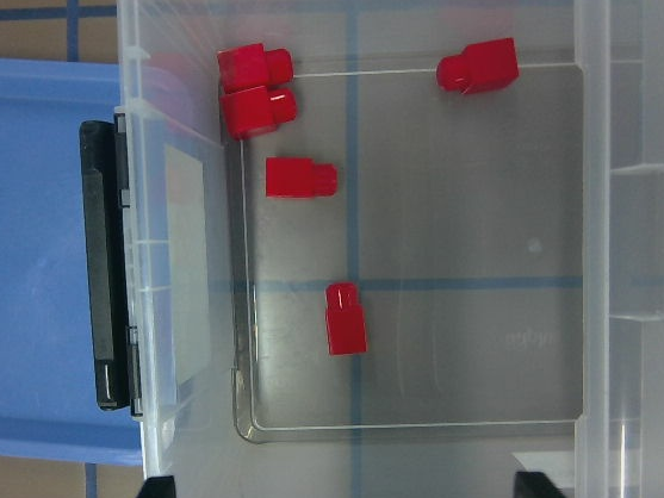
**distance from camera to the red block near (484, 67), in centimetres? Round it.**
About 43 centimetres.

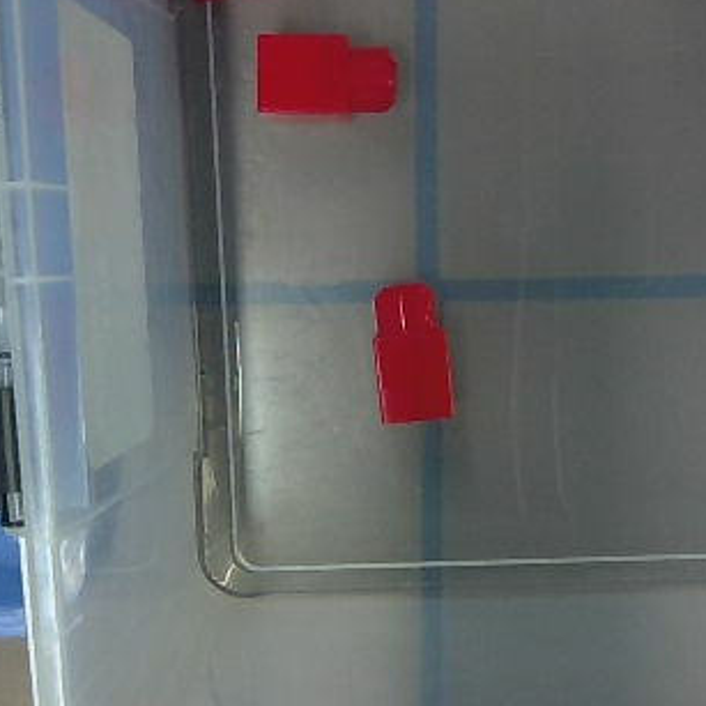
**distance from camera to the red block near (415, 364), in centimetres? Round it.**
About 44 centimetres.

